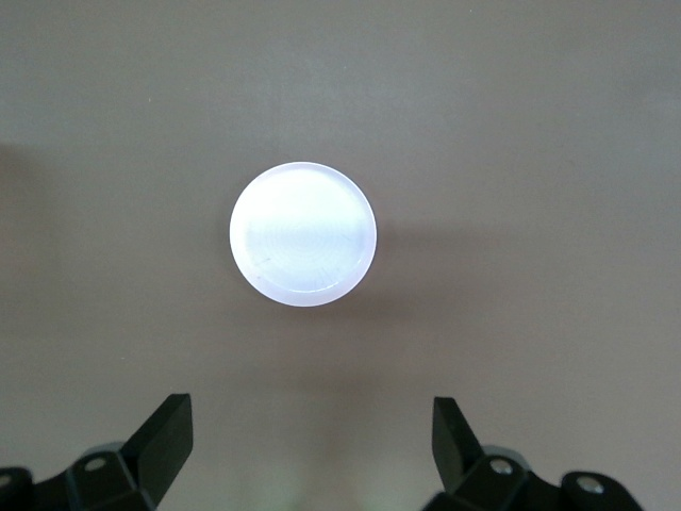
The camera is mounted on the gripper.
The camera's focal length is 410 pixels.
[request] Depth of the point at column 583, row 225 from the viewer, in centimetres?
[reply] 53.7 centimetres
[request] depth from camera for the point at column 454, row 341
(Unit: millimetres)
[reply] 570 millimetres
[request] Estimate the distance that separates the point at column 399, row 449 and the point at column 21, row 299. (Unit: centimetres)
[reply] 56.9 centimetres
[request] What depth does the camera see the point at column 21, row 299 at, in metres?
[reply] 0.551 metres
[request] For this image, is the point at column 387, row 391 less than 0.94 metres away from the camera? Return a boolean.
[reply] true
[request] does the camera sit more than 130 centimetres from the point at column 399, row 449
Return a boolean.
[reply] false
